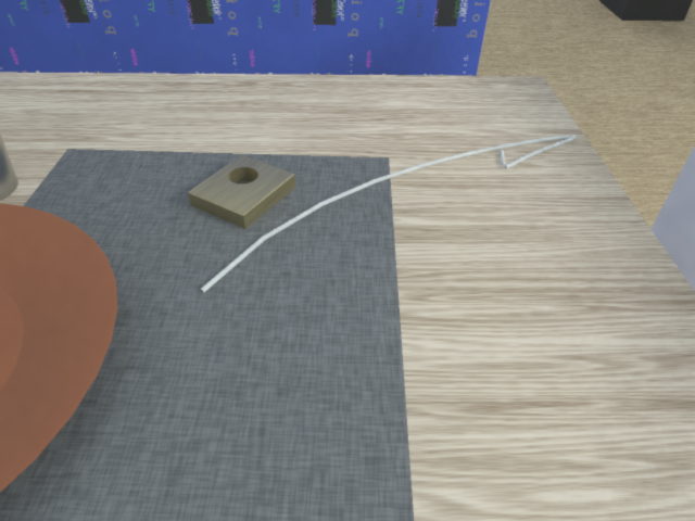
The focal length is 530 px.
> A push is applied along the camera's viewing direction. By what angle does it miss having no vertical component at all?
Approx. 43 deg.
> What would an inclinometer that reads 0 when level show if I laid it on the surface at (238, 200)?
Approx. 0 deg.
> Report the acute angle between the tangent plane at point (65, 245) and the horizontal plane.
Approx. 18 deg.
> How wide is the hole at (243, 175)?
Approx. 2.3 cm.
